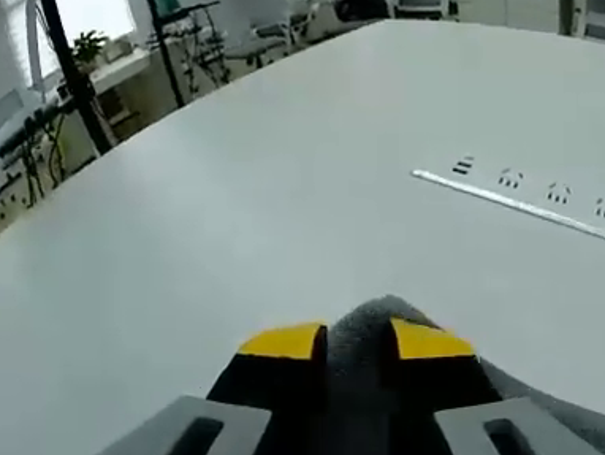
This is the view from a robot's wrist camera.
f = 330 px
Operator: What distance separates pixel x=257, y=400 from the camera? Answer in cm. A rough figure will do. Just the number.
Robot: 7
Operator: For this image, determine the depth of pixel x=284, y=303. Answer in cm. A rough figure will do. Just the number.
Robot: 21
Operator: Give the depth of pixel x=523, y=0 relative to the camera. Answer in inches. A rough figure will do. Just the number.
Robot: 59
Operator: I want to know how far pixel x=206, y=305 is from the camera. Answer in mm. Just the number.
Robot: 219
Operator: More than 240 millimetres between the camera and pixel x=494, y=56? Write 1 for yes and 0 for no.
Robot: 1
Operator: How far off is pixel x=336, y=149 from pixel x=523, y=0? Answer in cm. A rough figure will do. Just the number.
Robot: 233
